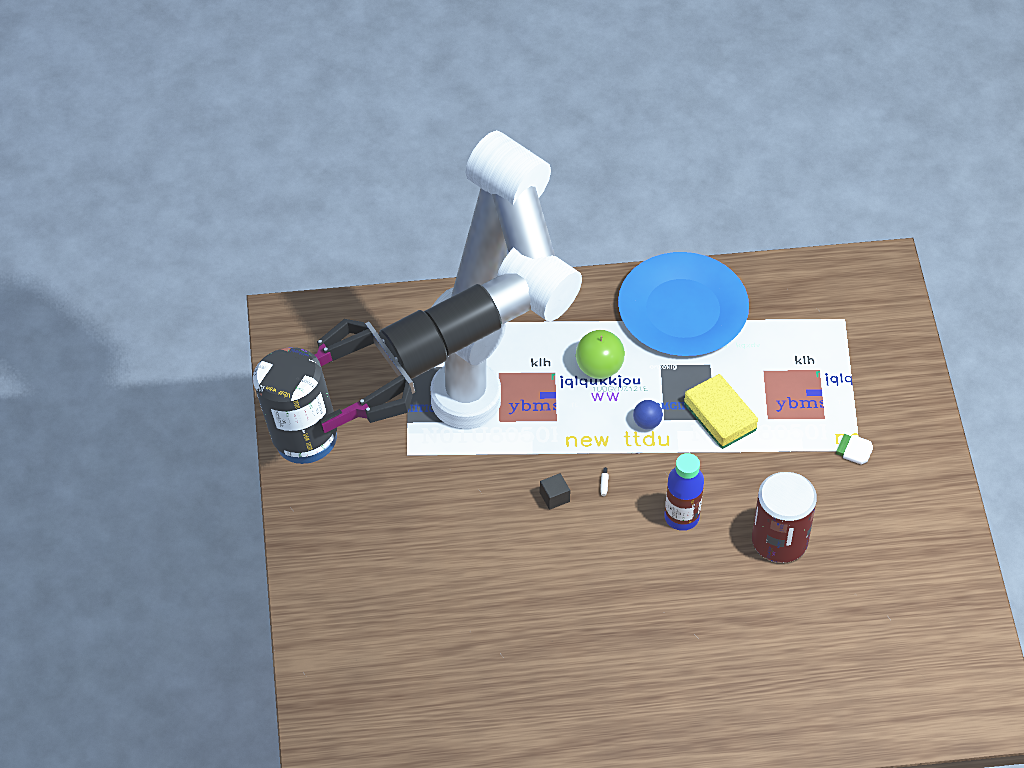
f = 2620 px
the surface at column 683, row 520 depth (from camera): 3.4m
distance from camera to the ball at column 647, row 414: 3.5m
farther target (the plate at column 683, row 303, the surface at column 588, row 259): The surface at column 588, row 259
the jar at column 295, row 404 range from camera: 3.1m
